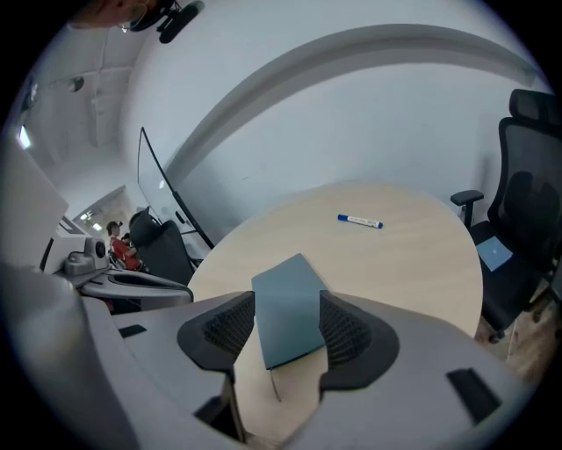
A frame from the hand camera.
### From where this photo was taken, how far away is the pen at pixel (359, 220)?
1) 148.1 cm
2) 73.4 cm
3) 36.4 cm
3) 36.4 cm

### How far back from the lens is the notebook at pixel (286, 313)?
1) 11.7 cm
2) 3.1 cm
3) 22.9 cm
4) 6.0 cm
3) 22.9 cm

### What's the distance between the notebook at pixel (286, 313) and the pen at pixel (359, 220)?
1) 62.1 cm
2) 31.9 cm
2) 31.9 cm

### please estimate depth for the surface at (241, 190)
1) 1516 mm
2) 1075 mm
2) 1075 mm

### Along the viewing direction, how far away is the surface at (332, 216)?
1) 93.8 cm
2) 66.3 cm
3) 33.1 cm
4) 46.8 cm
4) 46.8 cm

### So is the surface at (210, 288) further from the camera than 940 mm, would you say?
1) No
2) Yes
1) No

